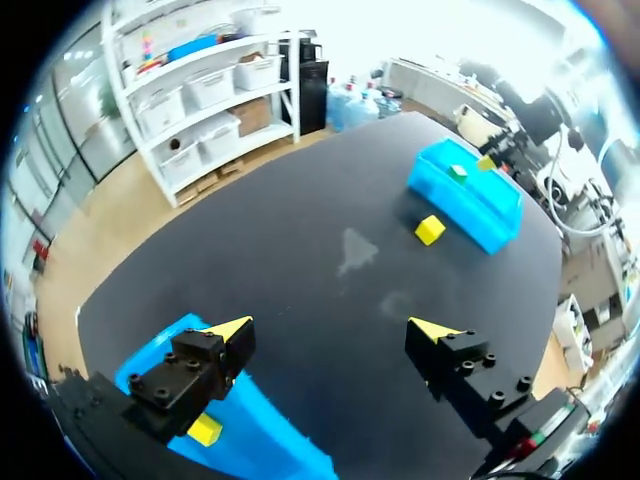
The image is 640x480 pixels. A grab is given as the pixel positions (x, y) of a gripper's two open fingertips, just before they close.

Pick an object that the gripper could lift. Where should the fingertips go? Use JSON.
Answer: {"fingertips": [[414, 222], [441, 243]]}

